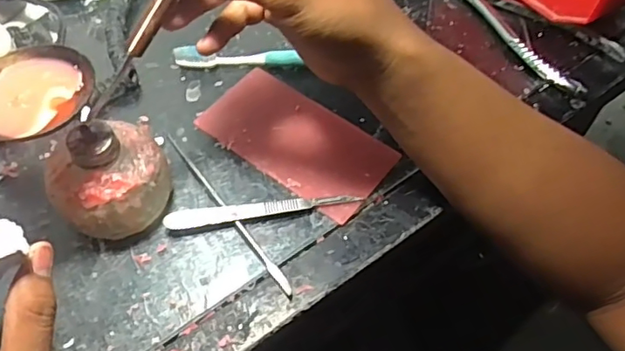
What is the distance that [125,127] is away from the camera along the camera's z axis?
37.1cm

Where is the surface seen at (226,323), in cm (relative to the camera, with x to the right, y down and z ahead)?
(-5.4, 9.3, 35.0)

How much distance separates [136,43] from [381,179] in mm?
191

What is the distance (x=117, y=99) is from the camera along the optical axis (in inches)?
17.68

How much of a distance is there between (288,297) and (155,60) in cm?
24.0

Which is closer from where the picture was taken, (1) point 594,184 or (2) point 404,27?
(2) point 404,27

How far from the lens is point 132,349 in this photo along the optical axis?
1.116 ft

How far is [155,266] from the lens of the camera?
0.369m

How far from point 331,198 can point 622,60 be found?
27.5 cm

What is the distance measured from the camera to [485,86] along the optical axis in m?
0.325

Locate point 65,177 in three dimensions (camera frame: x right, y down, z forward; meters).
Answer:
(-0.154, 0.001, 0.348)

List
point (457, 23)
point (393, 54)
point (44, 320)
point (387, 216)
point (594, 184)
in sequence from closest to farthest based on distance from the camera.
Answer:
1. point (44, 320)
2. point (393, 54)
3. point (594, 184)
4. point (387, 216)
5. point (457, 23)

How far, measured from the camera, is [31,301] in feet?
0.858

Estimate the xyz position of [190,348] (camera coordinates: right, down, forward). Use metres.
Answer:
(-0.075, 0.106, 0.341)

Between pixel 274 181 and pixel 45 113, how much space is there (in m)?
0.157

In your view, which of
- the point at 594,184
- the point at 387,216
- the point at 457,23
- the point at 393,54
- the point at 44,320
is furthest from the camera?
the point at 457,23

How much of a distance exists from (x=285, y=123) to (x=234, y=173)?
0.190 feet

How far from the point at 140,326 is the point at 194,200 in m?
0.095

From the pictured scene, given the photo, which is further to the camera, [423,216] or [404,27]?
[423,216]

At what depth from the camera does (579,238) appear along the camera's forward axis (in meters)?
0.347

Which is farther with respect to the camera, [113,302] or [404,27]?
[113,302]

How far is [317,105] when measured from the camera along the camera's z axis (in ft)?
1.444

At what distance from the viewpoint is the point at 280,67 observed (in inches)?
18.28
